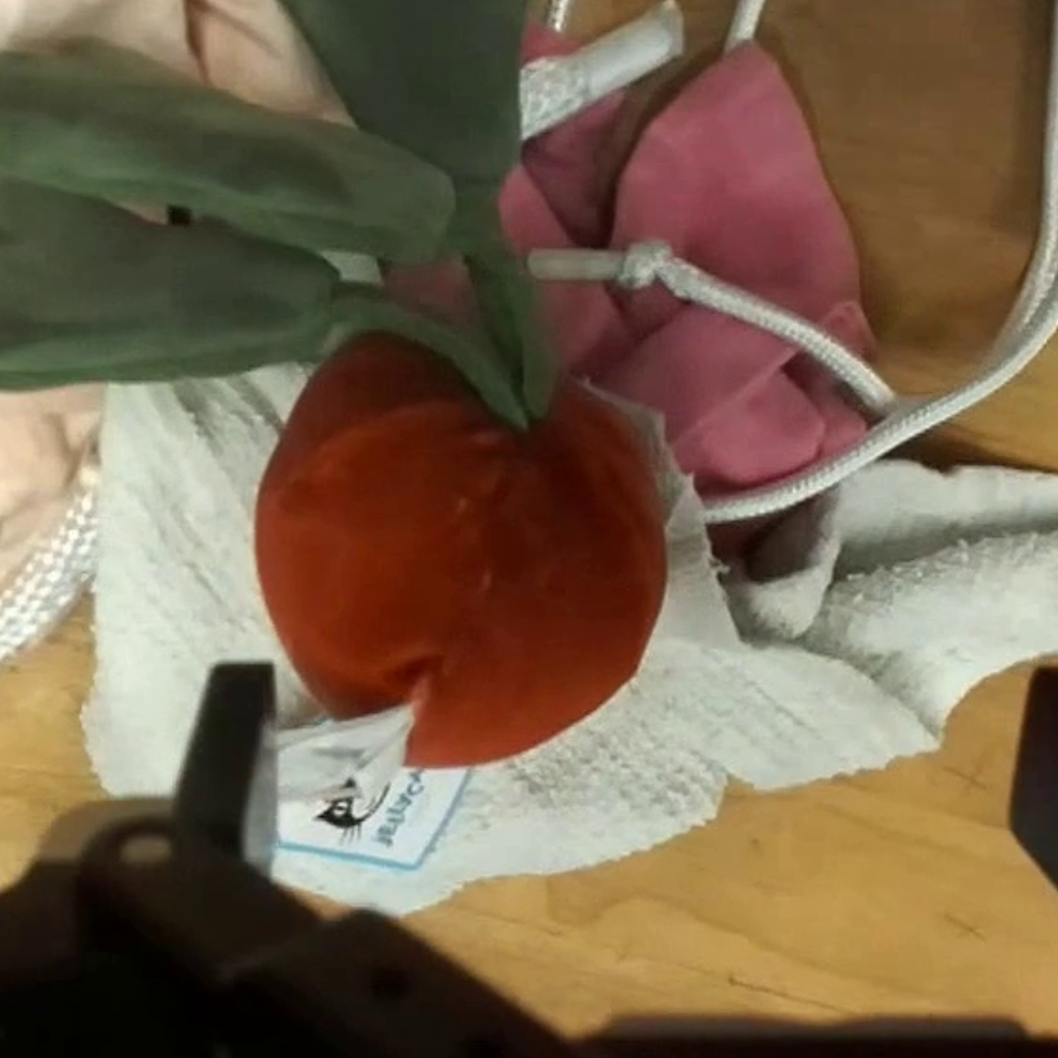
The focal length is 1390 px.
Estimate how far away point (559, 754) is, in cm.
30.8
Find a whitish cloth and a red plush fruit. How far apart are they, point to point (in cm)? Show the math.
Whitish cloth: pixel (985, 572), depth ≈ 32.6 cm
Red plush fruit: pixel (464, 572), depth ≈ 21.4 cm
Gap in the image plane ≈ 12.8 cm
Depth gap = 32.6 - 21.4 = 11.2 cm
Straight-line distance = sqrt(gap in the image plane^2 + depth gap^2) = sqrt(12.8^2 + 11.2^2) = 17.0 cm
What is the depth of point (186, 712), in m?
0.286
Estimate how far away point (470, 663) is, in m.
0.215
